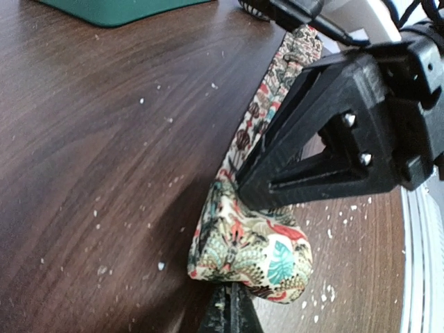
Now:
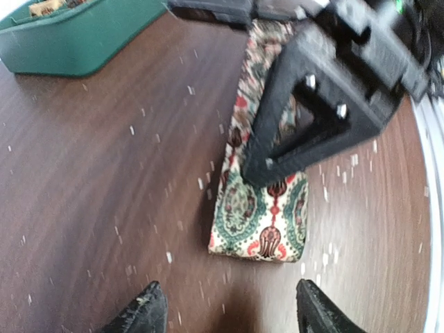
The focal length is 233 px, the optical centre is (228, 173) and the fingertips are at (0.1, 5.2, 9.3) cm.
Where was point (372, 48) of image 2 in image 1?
[432, 114]
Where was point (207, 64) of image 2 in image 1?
[233, 67]
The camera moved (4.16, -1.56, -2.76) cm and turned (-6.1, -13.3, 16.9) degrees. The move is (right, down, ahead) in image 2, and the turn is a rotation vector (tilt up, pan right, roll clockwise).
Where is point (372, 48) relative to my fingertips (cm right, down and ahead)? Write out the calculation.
Same point in image 1: (432, 114)
Lens distortion: too large to triangulate
Depth ≈ 7.7 cm
Right of the camera ≈ 6.2 cm
Down from the camera ≈ -5.3 cm
Offset = (right, down, depth) - fingertips = (6.2, -5.3, 7.7) - (0.1, 5.2, 9.3) = (6.1, -10.5, -1.6) cm
Between the fingers? no
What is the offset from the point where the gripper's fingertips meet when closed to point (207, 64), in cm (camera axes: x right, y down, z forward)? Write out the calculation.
Same point in image 1: (233, 67)
Lens distortion: noticeable, but triangulation still works here
With the camera's turn undone = (233, 67) rotated by (6.1, 13.3, -16.9) degrees = (252, 29)
Shift in x = 252 - 207 = 45 px
Pixels from centre = 252 - 228 = 24 px
Depth = (focal length * move right - pixels from centre * move ahead) / shift = (233 * 4.16 - 24 * (-2.76)) / 45 = (969.28 - (-66.24)) / 45 = 1035.52 / 45 = 23.0 cm
Right of the camera ≈ -2.2 cm
Down from the camera ≈ -11.6 cm
Offset = (right, down, depth) - fingertips = (-2.2, -11.6, 23.0) - (0.1, 5.2, 9.3) = (-2.3, -16.8, 13.7) cm
Between the fingers? no
